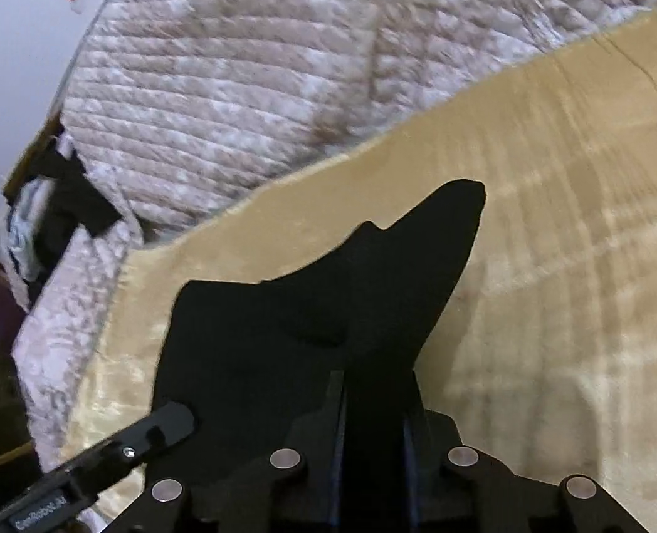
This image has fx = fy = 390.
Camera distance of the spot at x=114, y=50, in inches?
It's about 20.7 inches away.
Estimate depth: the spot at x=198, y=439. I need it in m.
About 0.164 metres.
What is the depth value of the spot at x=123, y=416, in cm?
I'd say 42.6 centimetres.
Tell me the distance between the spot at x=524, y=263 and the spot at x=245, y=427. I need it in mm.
Around 165 millimetres, point to point.
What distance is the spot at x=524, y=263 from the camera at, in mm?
Maybe 191 millimetres.
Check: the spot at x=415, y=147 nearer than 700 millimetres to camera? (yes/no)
yes
